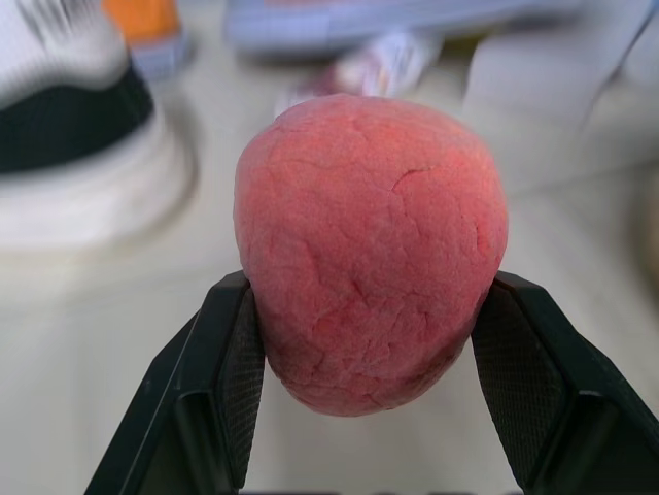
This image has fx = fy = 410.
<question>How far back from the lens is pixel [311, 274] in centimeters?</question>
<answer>7.3 centimetres</answer>
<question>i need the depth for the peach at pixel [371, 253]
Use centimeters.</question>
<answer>7.2 centimetres</answer>
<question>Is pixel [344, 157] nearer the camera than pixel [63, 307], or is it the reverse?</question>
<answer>pixel [344, 157]</answer>
